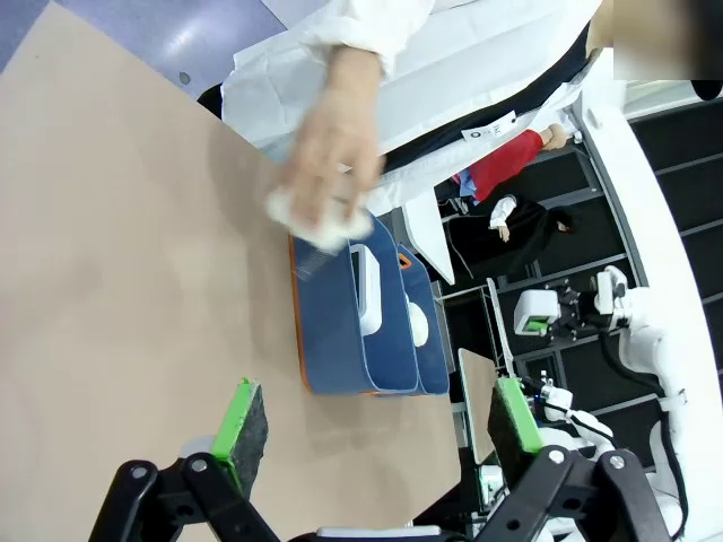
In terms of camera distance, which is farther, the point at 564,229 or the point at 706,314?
the point at 706,314

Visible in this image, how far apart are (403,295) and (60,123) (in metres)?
0.556

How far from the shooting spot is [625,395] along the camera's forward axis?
13.181 ft

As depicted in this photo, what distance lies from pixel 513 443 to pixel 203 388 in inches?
12.64

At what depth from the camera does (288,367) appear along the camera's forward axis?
0.494 meters

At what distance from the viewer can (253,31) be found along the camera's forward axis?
2.363 meters

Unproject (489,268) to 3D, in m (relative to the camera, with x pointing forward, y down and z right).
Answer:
(3.079, -0.070, 0.998)

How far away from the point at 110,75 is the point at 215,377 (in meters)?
0.330

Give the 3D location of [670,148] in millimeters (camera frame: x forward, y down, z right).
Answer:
(3992, -1644, 3950)

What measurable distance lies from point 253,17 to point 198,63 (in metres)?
1.000

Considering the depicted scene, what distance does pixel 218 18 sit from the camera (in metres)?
1.996

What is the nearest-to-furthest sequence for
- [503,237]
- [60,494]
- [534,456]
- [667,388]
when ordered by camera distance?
[534,456] < [60,494] < [667,388] < [503,237]

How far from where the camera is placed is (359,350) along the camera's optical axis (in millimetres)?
477

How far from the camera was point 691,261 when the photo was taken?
3.713 metres

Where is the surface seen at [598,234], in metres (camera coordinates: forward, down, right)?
(4.498, -0.533, 2.945)

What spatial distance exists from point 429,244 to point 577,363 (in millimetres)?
3868

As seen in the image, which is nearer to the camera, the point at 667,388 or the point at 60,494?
the point at 60,494

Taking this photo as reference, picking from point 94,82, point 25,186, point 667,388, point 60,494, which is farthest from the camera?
point 667,388

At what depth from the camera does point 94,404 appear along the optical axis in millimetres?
249

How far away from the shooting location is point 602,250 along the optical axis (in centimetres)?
443.8

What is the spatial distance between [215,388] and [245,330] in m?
0.085

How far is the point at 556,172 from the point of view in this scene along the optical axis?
487.8 cm

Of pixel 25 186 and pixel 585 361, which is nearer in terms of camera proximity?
pixel 25 186
